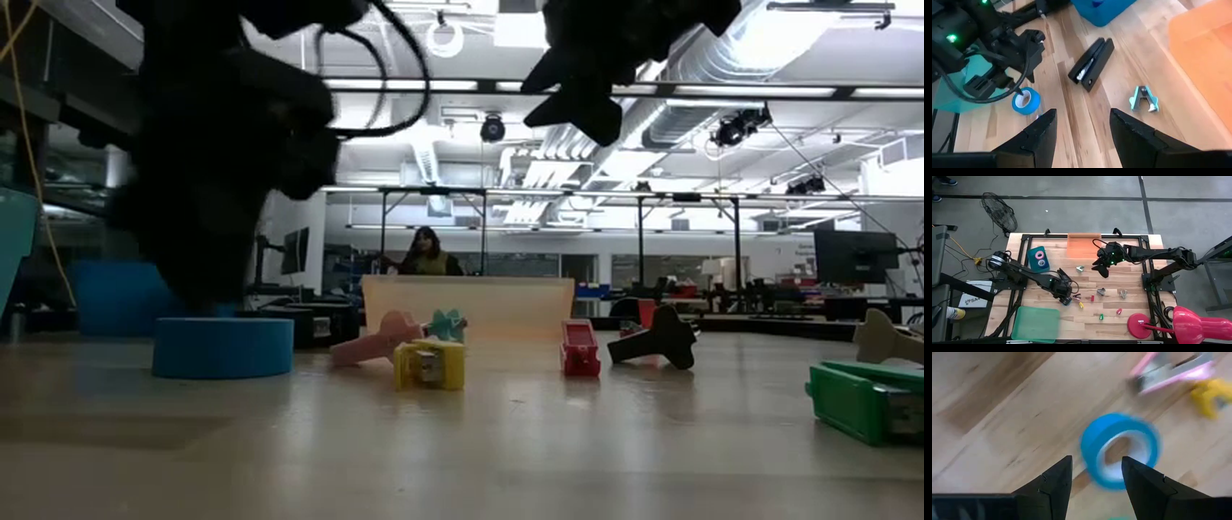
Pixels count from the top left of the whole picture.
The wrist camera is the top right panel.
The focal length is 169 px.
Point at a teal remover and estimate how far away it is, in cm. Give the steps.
Location: (1144, 99)
Endpoints: (1129, 98), (1157, 98)
Size in the image = 1157 - 1129 = 28 px
True size ≈ 4.5 cm
Distance from the camera = focal length × true size / size in the image = 169 × 4.5 / 28 = 27.2 cm
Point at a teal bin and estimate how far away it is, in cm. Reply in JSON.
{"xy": [1108, 4], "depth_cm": 37.8}
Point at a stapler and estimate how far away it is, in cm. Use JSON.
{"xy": [1091, 62], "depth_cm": 35.9}
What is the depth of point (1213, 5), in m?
0.27
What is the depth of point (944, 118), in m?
0.49
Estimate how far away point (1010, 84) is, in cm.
31.9
